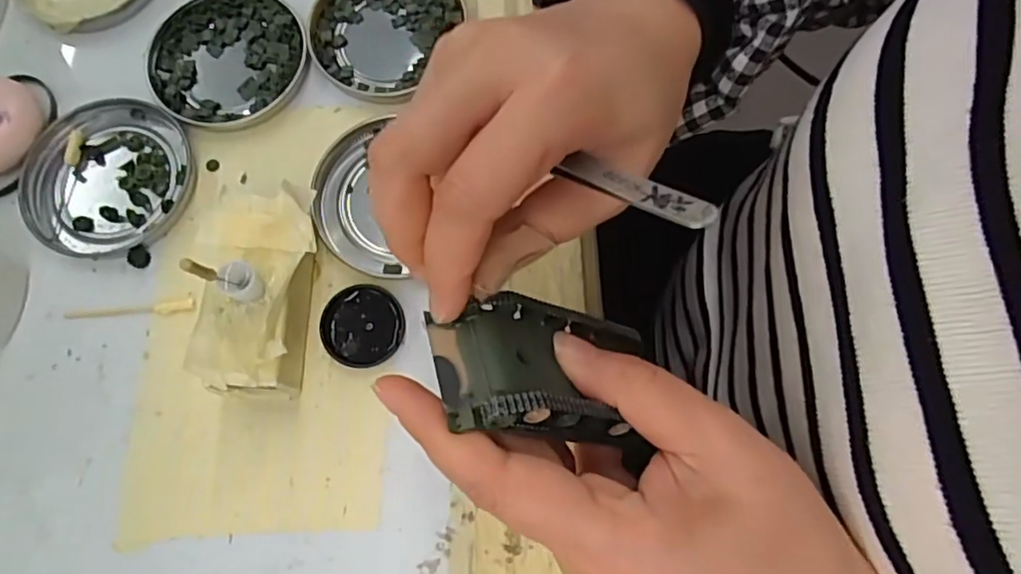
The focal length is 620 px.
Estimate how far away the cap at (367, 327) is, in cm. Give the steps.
Edges: (318, 327), (406, 327)
Actual size ≈ 3.8 cm
Size in pixels = 406 - 318 = 88 px
Depth = focal length * actual size / size in pixels = 620 * 3.8 / 88 = 26.8 cm
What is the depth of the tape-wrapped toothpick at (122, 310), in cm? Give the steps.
Edges: (65, 319), (196, 304)
Actual size ≈ 5.9 cm
Size in pixels = sqrt((196 - 65)^2 + (319 - 304)^2) = 132 px
Depth = focal length * actual size / size in pixels = 620 * 5.9 / 132 = 27.7 cm
